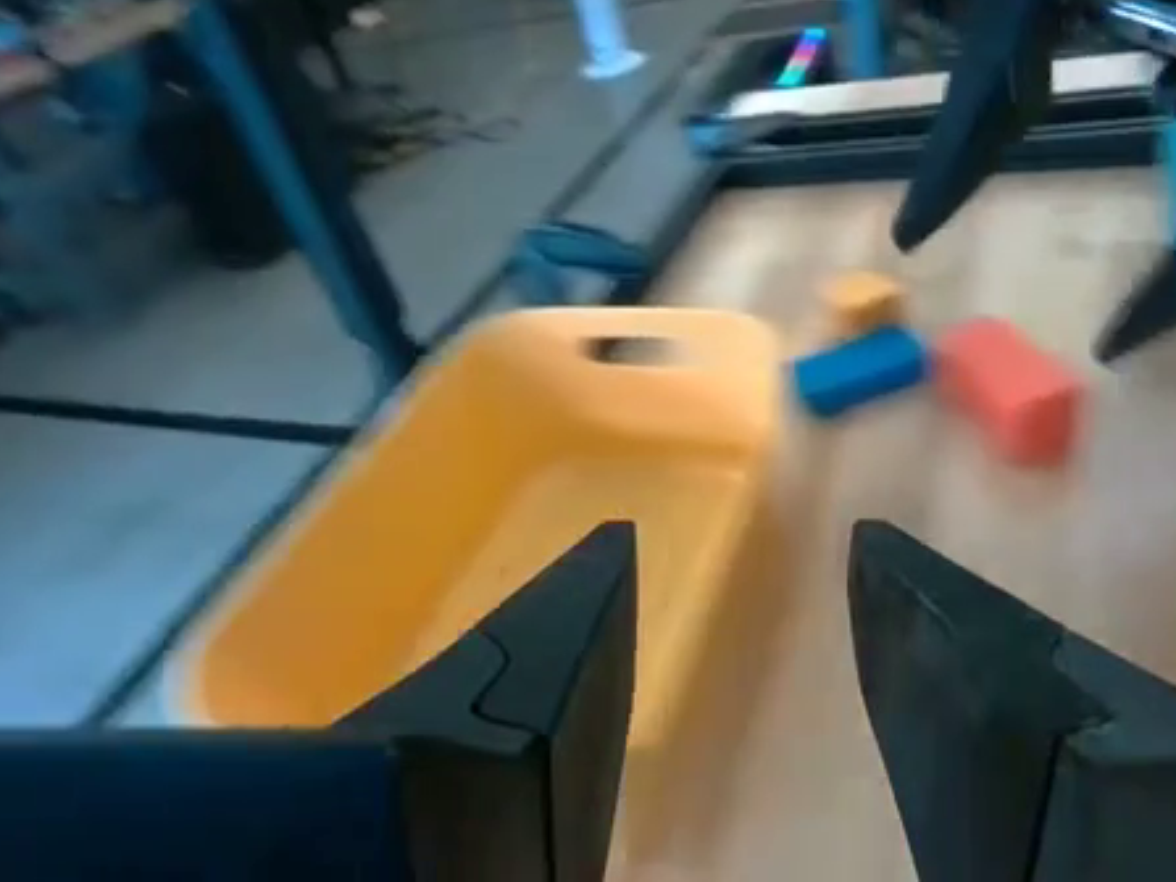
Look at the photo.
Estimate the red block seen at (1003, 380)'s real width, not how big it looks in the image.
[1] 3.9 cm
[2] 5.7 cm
1
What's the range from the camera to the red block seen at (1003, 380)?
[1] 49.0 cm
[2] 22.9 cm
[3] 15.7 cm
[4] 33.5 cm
4
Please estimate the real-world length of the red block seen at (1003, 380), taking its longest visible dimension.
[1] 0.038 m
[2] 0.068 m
2
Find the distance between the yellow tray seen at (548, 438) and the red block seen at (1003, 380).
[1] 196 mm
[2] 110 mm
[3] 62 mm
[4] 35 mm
1
